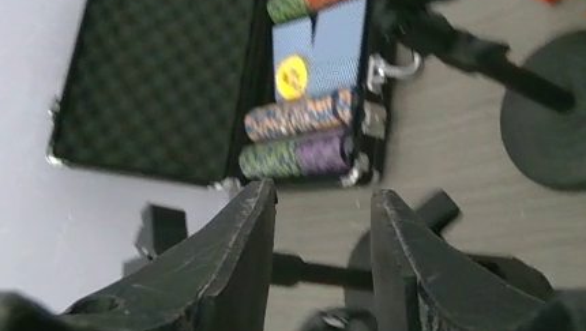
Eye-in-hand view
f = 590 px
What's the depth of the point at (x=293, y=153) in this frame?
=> around 580 millimetres
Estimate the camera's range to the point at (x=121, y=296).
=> around 82 millimetres
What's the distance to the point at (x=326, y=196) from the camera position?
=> around 595 millimetres
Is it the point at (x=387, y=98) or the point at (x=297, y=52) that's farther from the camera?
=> the point at (x=297, y=52)
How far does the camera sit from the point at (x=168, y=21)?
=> around 712 millimetres
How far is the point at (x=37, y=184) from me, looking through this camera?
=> around 688 millimetres
